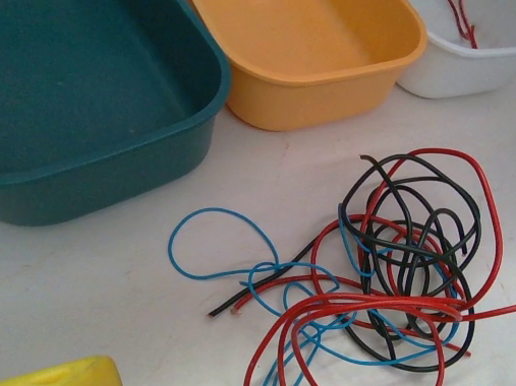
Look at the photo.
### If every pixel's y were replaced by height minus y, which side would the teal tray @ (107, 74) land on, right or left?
left

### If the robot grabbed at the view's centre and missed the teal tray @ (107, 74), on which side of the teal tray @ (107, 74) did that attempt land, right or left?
right

